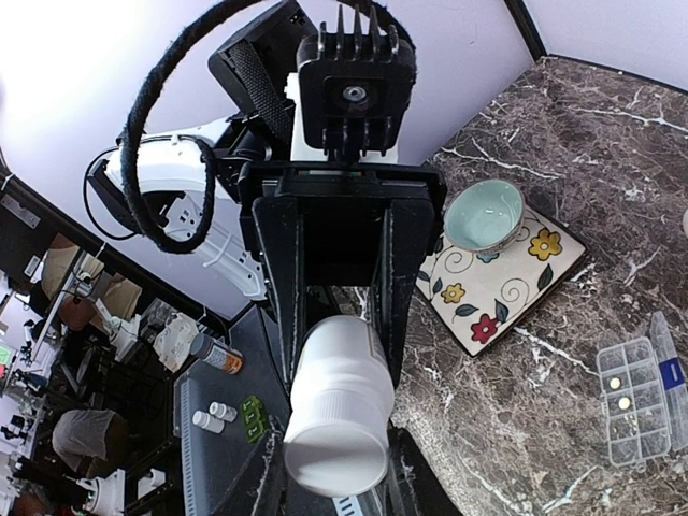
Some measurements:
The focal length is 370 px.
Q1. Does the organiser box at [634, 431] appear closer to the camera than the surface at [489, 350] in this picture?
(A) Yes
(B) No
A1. (A)

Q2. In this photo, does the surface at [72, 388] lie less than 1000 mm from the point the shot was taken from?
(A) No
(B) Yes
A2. (A)

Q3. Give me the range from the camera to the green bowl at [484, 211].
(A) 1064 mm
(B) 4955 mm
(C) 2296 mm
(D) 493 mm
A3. (D)

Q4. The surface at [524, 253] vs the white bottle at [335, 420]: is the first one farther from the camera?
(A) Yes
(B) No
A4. (A)

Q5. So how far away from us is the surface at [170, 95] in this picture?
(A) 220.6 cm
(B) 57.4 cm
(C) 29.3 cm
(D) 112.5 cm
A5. (B)

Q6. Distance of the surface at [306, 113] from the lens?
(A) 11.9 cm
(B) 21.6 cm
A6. (A)

